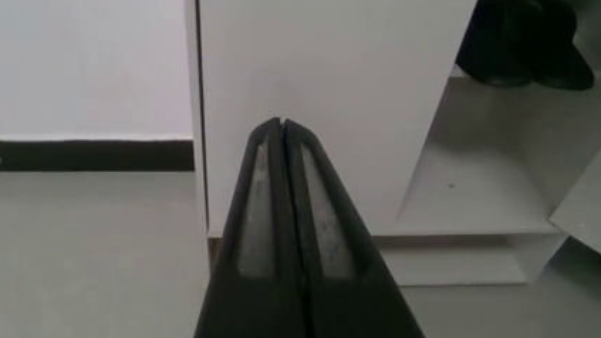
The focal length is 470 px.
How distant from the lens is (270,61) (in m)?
0.417

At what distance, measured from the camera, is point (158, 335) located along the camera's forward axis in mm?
633

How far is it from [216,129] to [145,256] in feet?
1.138

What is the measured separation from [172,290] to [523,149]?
22.64 inches

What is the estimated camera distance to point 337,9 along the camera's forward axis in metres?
0.395

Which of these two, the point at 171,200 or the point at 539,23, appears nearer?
the point at 539,23

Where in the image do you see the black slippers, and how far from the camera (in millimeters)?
(523, 36), 584 millimeters

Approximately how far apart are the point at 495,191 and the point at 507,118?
0.151 metres

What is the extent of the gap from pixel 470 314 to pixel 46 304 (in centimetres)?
62.4

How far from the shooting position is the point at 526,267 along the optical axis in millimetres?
759

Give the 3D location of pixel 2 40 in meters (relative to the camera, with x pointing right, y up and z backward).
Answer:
(-0.441, 0.190, -0.631)

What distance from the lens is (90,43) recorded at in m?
0.655

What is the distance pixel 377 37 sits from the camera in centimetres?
42.2

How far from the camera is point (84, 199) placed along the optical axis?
768 millimetres

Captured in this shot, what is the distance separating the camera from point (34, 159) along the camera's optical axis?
76.9cm

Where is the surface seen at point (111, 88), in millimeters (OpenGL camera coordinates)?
(-304, 130, -712)
